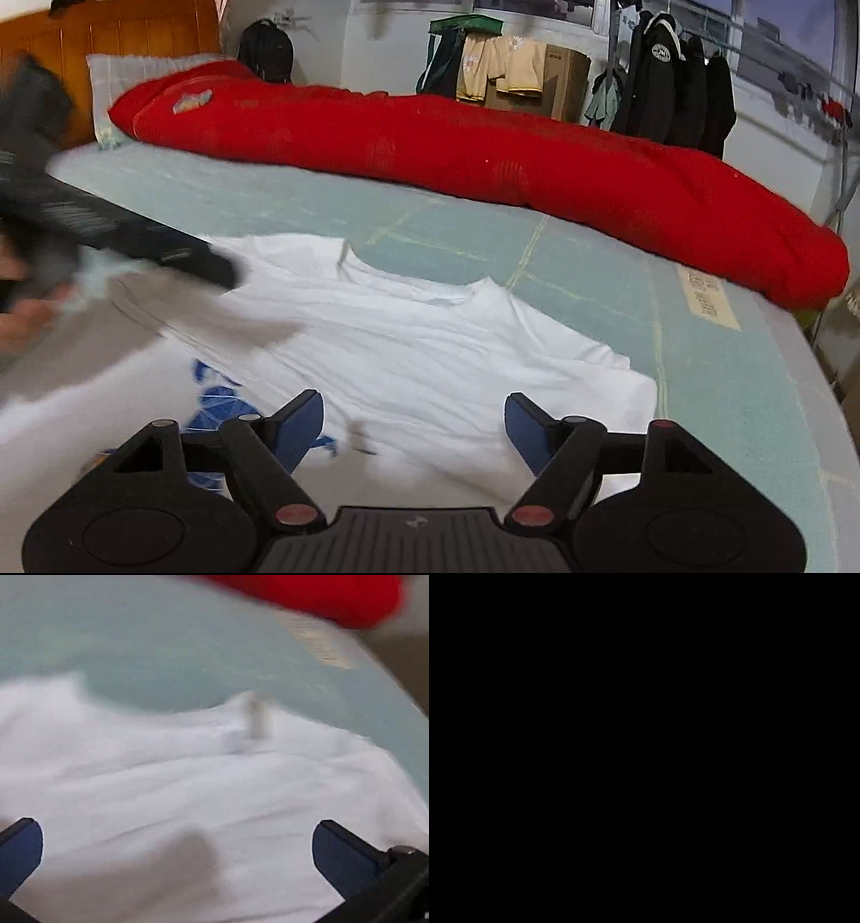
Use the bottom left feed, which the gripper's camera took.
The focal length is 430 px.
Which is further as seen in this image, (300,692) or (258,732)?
(300,692)

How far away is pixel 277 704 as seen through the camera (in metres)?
0.38

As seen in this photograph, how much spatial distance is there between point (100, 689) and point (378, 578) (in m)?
0.63

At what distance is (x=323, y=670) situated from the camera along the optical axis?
504 millimetres

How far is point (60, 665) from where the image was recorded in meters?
0.27

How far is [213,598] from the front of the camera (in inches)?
19.61

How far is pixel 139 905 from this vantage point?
16.2 cm

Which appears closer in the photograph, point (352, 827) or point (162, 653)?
point (352, 827)

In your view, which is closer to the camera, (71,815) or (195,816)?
(71,815)

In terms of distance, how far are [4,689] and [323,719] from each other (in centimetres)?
29.0

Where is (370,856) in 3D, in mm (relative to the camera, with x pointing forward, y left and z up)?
(107, -42, -29)

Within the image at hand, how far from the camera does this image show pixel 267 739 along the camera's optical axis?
292mm

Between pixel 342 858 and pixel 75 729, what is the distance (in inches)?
6.01

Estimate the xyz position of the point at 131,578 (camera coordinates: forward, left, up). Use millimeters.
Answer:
(430, 87, 183)

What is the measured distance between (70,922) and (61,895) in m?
0.01

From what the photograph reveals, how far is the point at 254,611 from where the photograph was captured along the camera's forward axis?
21.34 inches

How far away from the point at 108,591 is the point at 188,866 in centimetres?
29.4

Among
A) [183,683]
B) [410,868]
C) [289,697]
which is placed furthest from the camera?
[289,697]

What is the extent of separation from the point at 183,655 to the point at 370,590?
19.33 inches

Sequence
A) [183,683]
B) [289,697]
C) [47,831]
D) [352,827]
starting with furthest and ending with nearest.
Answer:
[289,697], [183,683], [352,827], [47,831]

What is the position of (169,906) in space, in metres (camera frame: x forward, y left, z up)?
(0.168, 0.017, -0.065)

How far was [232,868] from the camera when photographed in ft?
0.65

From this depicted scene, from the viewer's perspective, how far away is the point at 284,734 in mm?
308
